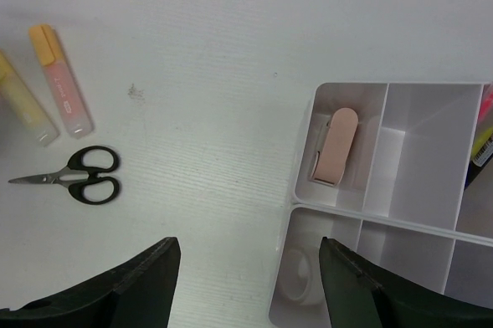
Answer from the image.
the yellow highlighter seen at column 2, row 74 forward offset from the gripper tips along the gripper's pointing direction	22.0 cm
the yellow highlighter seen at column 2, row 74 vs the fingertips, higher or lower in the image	higher
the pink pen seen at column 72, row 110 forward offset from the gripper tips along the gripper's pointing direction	19.5 cm
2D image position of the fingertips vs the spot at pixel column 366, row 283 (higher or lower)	higher
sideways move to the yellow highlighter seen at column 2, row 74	24.4 cm left
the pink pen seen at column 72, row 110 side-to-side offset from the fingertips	17.4 cm left
